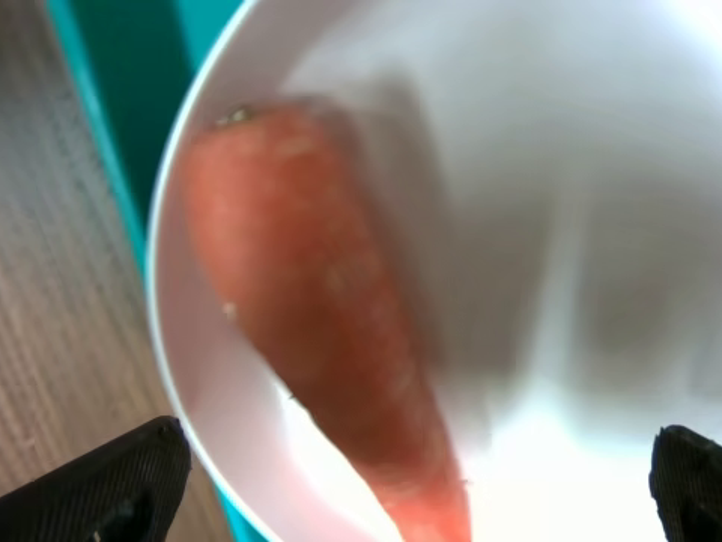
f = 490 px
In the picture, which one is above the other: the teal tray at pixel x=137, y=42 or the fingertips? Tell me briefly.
The teal tray at pixel x=137, y=42 appears above the fingertips in the picture.

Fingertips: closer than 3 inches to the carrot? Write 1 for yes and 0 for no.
1

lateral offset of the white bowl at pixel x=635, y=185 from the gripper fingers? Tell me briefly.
Close to 1.7 inches right.

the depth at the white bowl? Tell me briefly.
Close to 3.8 inches.

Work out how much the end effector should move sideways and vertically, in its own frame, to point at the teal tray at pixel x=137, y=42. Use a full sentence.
It's 2.0 inches left and 2.8 inches up in the gripper's frame.

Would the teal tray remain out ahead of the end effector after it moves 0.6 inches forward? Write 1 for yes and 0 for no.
1

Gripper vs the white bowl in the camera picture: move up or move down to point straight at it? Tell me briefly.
Shift up.

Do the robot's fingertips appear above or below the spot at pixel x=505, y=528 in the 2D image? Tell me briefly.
In the 2D image, the robot's fingertips are above the spot at pixel x=505, y=528.

